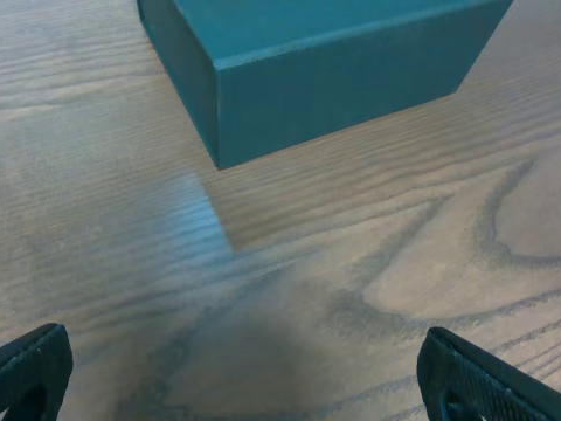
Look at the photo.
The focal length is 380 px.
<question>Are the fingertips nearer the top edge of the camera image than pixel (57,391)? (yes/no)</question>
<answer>Yes</answer>
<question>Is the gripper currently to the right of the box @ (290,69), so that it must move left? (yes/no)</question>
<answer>No</answer>
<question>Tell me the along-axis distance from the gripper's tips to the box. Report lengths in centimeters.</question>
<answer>14.9</answer>
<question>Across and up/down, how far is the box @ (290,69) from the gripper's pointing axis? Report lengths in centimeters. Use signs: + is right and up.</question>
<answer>(2.7, 5.1)</answer>
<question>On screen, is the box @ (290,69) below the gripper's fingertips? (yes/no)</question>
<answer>No</answer>
